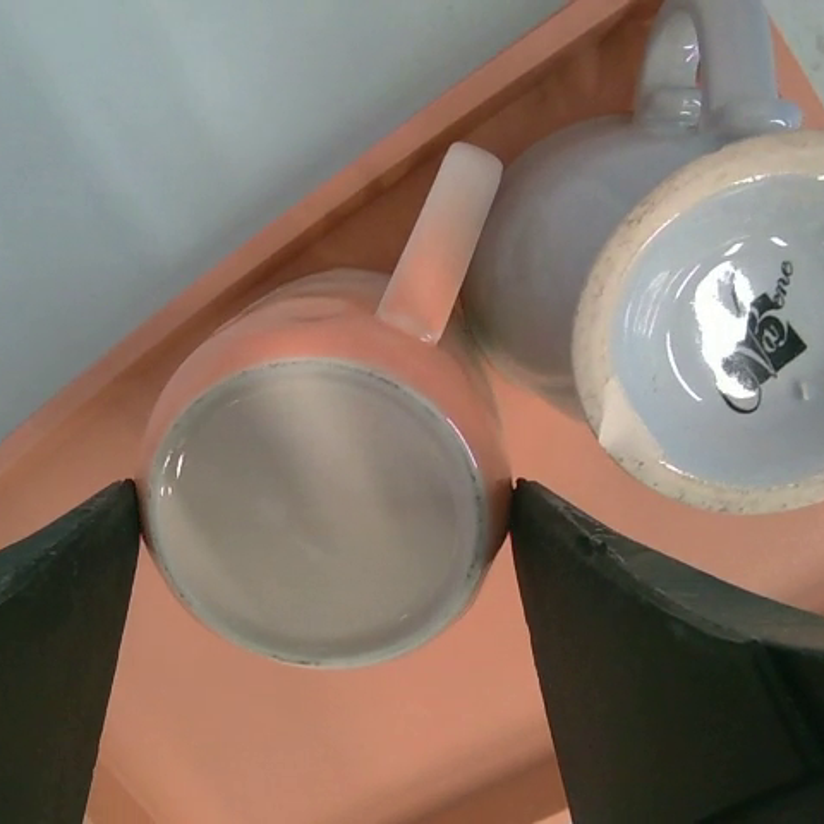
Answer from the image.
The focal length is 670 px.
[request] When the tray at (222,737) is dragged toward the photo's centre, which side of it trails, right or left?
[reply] left
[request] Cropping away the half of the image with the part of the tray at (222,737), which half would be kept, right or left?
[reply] right
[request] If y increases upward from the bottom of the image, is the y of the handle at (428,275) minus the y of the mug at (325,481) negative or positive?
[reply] positive
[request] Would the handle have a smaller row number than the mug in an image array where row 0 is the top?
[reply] yes
